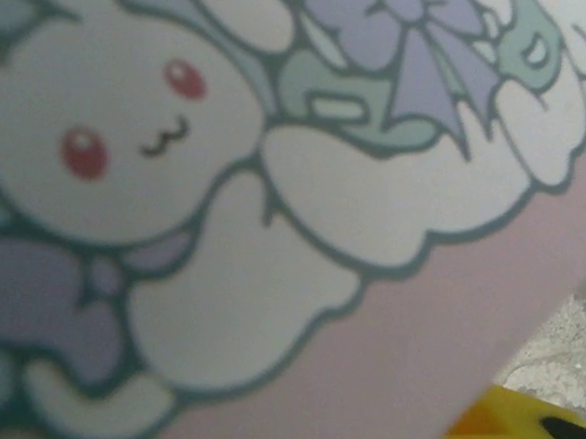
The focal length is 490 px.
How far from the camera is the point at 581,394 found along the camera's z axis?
19.0cm

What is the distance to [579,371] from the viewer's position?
192mm

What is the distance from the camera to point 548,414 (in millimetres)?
67

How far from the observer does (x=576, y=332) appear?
196 mm

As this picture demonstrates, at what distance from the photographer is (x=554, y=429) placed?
6.3 cm
